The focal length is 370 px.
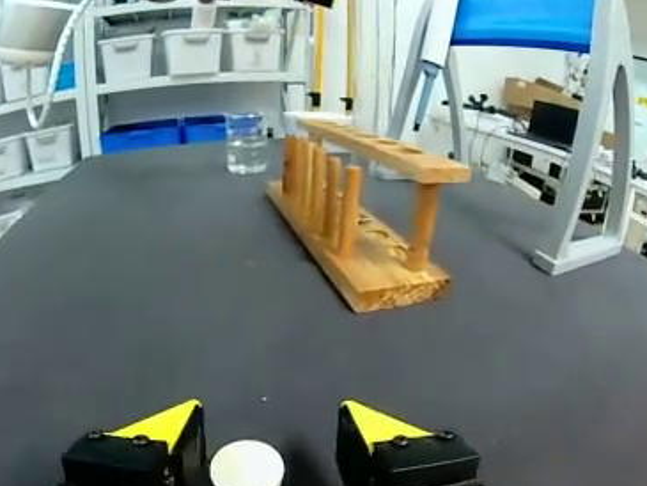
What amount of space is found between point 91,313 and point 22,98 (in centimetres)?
193.0

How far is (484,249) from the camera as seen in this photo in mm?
311

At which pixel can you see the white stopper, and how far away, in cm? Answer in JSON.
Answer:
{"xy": [247, 479], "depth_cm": 8.8}

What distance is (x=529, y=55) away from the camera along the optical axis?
3.02 metres

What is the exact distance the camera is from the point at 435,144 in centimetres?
293.7

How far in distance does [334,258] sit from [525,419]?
0.15 m

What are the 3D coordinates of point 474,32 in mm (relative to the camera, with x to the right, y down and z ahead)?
(186, -250, 370)

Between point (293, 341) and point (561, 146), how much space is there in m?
2.16

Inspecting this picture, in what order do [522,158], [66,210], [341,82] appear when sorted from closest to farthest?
[66,210] < [341,82] < [522,158]

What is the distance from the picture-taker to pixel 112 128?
1973mm

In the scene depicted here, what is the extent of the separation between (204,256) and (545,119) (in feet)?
7.62

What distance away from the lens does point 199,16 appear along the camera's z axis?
145.9 cm

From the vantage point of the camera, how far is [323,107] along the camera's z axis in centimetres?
248.2

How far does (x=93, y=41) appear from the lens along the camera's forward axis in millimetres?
1392

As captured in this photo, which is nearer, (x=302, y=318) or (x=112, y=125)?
(x=302, y=318)

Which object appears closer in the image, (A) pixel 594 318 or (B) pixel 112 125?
(A) pixel 594 318

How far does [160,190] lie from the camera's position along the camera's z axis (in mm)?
436

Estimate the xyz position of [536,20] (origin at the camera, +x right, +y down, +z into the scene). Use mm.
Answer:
(225, -228, 288)
